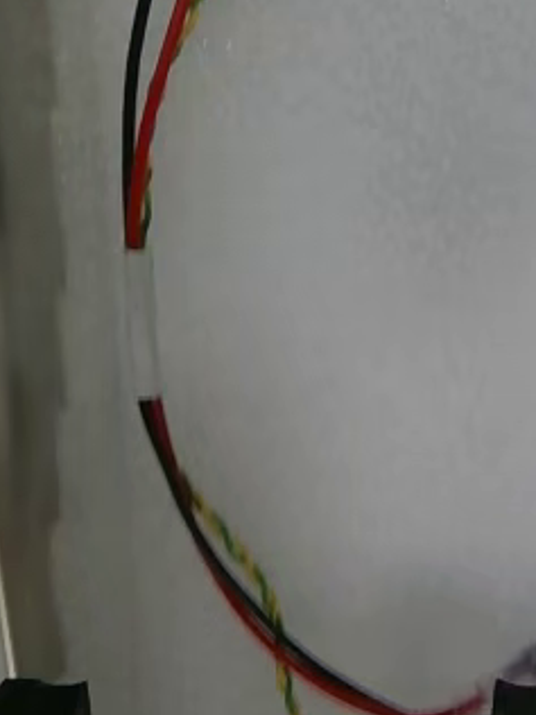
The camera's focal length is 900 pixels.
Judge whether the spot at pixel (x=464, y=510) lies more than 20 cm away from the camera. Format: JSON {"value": false}
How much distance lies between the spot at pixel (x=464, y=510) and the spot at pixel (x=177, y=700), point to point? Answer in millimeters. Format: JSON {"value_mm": 65}
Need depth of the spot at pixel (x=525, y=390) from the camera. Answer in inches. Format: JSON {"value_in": 6}
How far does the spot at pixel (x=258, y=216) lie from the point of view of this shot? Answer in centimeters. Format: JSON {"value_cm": 14}
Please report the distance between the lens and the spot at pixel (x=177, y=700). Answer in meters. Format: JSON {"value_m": 0.17}
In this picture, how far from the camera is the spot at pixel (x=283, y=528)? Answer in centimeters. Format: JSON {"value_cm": 16}
